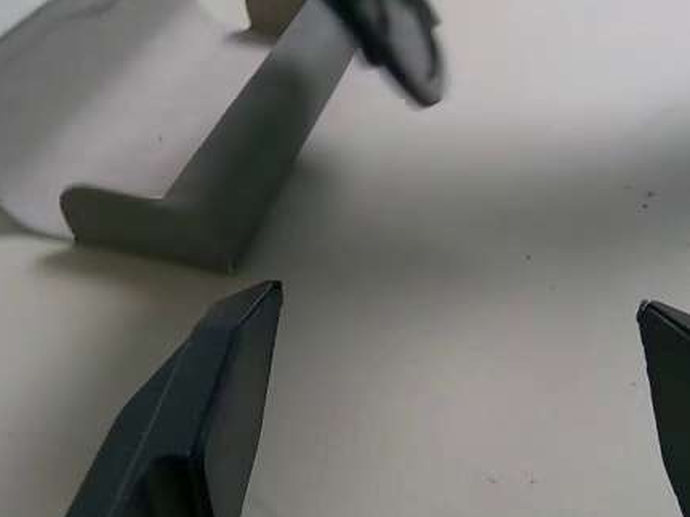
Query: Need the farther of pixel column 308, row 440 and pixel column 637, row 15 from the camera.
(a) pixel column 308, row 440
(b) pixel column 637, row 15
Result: (b) pixel column 637, row 15
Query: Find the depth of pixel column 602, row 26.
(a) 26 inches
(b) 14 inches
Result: (b) 14 inches
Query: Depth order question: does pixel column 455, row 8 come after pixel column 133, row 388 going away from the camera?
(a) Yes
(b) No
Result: (a) Yes
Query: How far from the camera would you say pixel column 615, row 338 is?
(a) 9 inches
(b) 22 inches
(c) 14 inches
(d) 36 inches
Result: (a) 9 inches
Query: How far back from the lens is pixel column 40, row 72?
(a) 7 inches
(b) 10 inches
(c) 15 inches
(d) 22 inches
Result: (b) 10 inches
